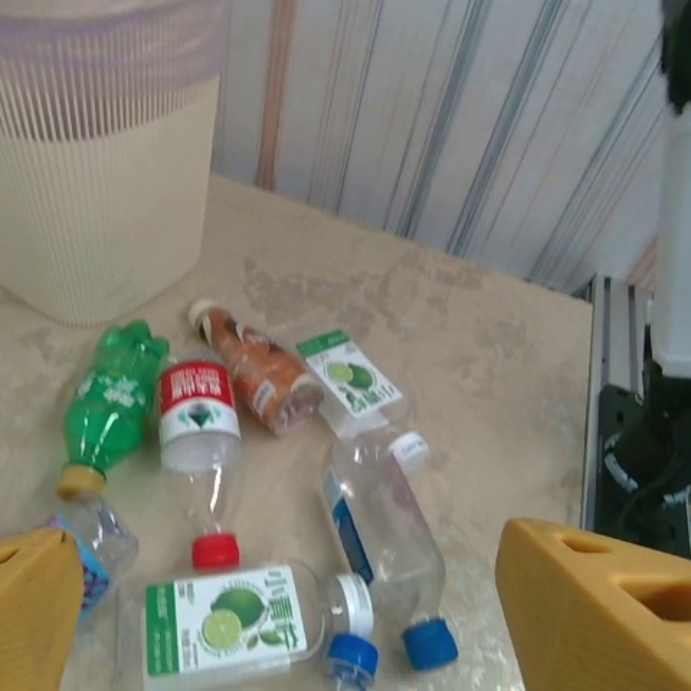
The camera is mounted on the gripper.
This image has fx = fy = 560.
If the box drawn around the blue cap at pixel (431, 647) is expanded until it covers the bottle at pixel (110, 403) too, which vertical edge of the box stays where it was, the left or right one?
[A] left
[B] right
Answer: B
If the bottle at pixel (110, 403) is the target, is a leftward correction in the camera view the wrong move?
[A] yes
[B] no
Answer: B
